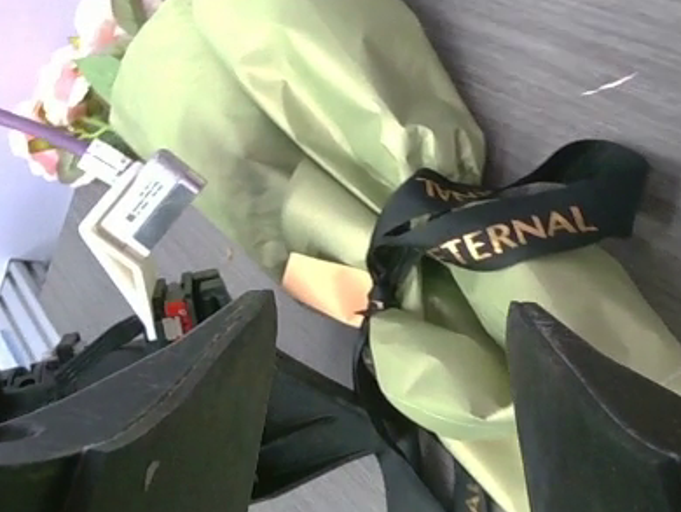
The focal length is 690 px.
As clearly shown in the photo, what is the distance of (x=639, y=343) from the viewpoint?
20.5cm

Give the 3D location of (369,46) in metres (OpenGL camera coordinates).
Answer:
(0.013, 0.093, -0.301)

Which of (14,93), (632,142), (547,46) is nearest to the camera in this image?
(632,142)

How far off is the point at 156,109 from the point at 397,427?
0.219 meters

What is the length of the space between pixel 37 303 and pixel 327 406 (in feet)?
1.444

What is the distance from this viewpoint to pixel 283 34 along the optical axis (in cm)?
31.3

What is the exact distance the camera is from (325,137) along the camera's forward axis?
31.5 cm

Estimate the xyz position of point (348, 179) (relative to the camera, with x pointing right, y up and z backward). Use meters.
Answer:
(0.004, 0.035, -0.309)

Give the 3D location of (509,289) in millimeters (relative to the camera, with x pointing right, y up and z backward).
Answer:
(57, -11, -229)

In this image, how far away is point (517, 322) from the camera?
0.135 m

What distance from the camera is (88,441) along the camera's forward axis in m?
0.073

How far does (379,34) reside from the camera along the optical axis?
0.307m

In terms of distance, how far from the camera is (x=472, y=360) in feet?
0.770

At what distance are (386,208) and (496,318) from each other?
0.207 ft

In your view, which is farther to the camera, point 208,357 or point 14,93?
point 14,93

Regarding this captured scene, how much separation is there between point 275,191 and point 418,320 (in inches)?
4.32

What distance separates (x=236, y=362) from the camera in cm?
11.7

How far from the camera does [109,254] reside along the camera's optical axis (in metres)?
0.274

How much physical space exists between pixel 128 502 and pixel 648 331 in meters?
0.180

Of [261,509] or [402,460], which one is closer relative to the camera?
[402,460]

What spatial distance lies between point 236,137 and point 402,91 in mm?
94

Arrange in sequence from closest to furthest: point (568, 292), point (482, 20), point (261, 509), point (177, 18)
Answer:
point (568, 292), point (482, 20), point (177, 18), point (261, 509)

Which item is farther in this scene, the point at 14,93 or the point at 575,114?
the point at 14,93
